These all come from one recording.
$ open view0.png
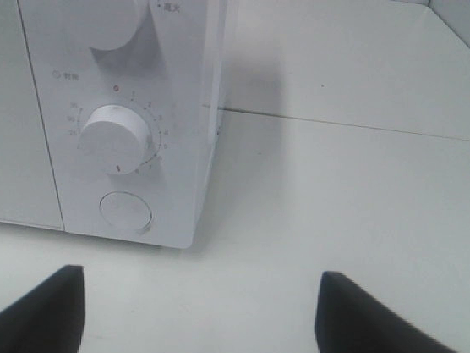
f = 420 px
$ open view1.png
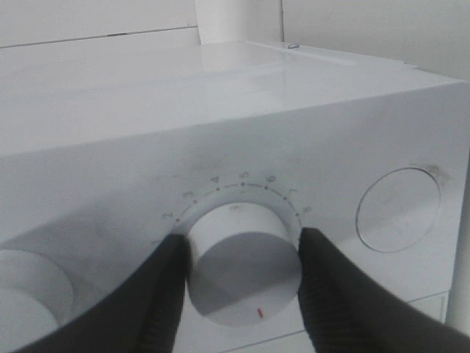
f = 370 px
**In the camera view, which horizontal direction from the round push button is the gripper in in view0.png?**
Right.

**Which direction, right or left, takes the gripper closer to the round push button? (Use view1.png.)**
Right.

